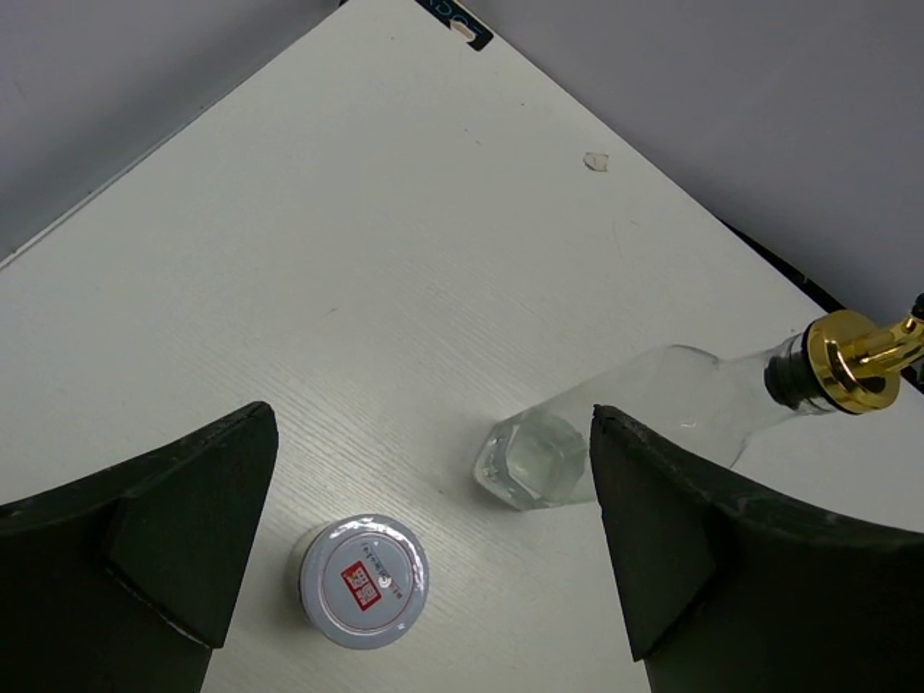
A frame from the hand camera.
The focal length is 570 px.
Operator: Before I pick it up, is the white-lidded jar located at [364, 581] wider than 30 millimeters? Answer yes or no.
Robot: yes
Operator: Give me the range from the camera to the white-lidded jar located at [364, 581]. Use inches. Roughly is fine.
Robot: 11
